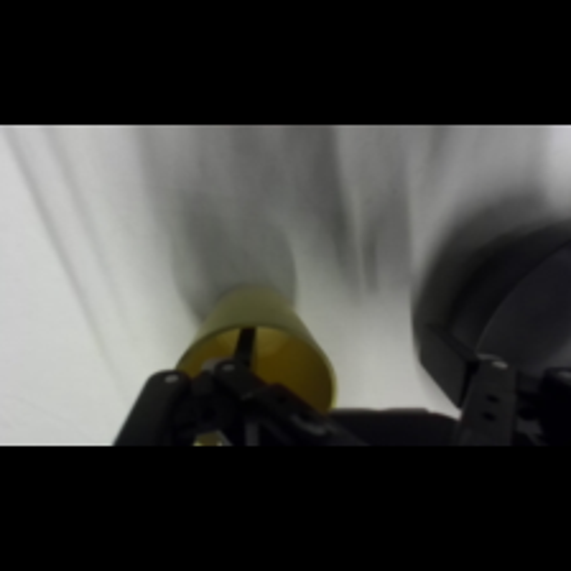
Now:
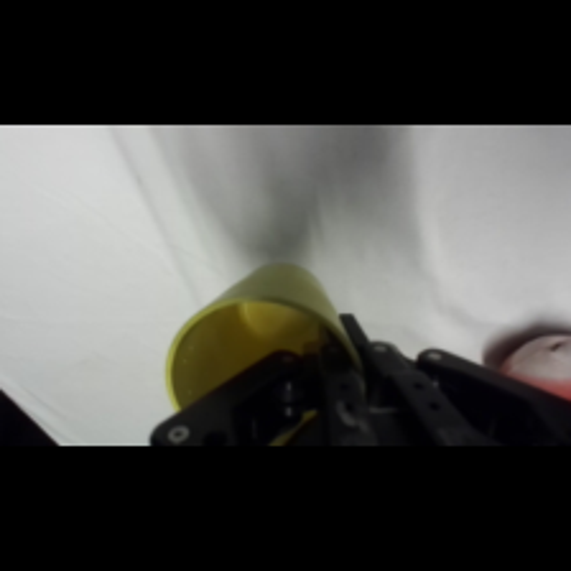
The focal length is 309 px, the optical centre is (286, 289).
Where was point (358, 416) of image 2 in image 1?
on the gripper
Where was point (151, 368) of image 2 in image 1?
out of view
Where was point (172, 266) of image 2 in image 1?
[11, 416]
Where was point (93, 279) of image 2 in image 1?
out of view
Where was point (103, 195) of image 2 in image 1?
out of view
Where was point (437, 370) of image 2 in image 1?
on the gripper
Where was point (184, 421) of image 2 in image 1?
on the gripper
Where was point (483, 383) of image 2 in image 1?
on the gripper
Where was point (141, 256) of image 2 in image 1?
out of view
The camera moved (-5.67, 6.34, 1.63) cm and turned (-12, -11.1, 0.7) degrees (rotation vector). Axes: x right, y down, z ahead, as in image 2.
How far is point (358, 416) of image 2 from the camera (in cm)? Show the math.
In image 1: it moves with the camera, so can't triangulate
Depth by eye ≈ 7.9 cm
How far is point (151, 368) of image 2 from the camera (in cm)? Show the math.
In image 1: out of view, so can't triangulate
Depth by eye ≈ 33.4 cm
